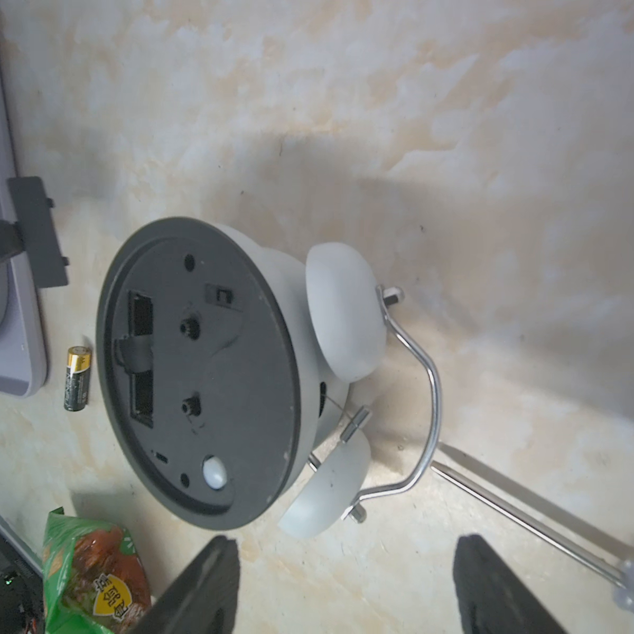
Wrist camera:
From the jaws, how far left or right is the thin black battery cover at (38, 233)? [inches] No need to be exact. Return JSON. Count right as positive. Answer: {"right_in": -7}
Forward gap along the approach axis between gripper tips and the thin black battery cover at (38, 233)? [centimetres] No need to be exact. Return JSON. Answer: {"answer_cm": 13}
